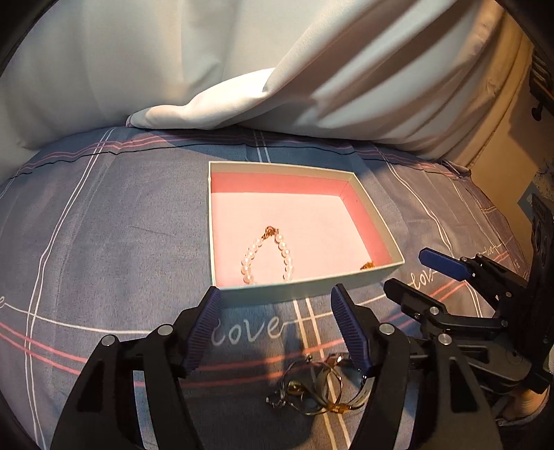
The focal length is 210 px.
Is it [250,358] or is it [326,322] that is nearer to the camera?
[250,358]

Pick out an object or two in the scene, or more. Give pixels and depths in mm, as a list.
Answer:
- bedsheet (103, 242): 180 mm
- box (305, 287): 177 mm

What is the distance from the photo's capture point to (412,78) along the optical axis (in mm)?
240

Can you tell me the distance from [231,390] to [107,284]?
0.497 ft

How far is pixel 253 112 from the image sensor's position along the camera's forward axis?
30.6cm

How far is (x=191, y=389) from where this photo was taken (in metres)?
0.123

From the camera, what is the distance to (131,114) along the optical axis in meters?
0.306

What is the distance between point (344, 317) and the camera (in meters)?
0.095

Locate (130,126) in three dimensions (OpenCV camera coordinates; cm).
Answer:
(-29.6, -21.6, 31.6)

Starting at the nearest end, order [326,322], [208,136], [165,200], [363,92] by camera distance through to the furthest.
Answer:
[326,322], [165,200], [363,92], [208,136]

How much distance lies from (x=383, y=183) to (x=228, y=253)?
326mm

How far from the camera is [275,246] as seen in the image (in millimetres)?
238

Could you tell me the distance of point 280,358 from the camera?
16.3cm

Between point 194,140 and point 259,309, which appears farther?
point 194,140

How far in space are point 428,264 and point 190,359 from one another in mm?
210

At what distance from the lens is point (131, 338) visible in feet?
0.434

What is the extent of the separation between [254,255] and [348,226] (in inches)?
5.65

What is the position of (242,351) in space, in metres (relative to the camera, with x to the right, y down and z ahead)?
(-0.029, 0.099, 0.157)
